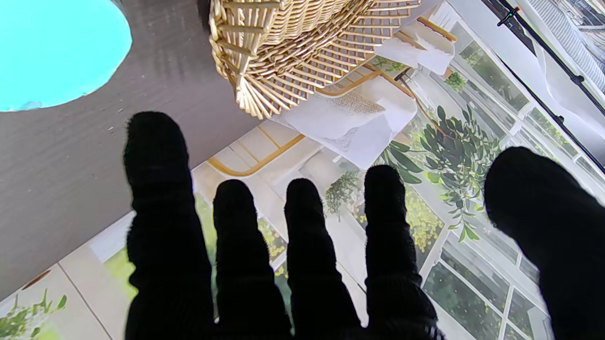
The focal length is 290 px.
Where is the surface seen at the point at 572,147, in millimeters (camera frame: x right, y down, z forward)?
(1201, -99, 1255)

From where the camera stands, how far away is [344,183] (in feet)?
1.913

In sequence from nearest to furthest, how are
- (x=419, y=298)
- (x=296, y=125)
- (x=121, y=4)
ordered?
1. (x=419, y=298)
2. (x=121, y=4)
3. (x=296, y=125)

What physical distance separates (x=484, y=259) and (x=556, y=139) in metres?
0.914

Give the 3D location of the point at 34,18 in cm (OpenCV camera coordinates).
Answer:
(-12.2, -6.9, 12.8)

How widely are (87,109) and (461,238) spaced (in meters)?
0.742

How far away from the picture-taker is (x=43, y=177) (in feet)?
0.811

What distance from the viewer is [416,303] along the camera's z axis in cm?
10.2

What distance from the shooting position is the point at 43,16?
0.131 metres

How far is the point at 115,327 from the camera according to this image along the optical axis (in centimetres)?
41.2

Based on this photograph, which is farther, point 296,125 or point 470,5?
point 470,5

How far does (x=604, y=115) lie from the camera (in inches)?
72.25

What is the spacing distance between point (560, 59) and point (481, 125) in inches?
60.15

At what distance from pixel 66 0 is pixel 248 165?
0.422 metres

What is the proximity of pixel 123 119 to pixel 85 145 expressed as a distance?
0.039m

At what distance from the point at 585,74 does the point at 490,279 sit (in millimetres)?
2140

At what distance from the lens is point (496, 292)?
653 millimetres

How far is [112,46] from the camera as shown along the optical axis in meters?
0.174

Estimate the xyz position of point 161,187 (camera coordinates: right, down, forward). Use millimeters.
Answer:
(-38, 5, 77)

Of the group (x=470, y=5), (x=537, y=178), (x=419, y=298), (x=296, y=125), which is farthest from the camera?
(x=470, y=5)

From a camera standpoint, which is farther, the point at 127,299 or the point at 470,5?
the point at 470,5

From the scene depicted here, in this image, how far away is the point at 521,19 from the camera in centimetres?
196.9

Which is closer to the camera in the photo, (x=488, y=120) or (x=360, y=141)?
(x=360, y=141)
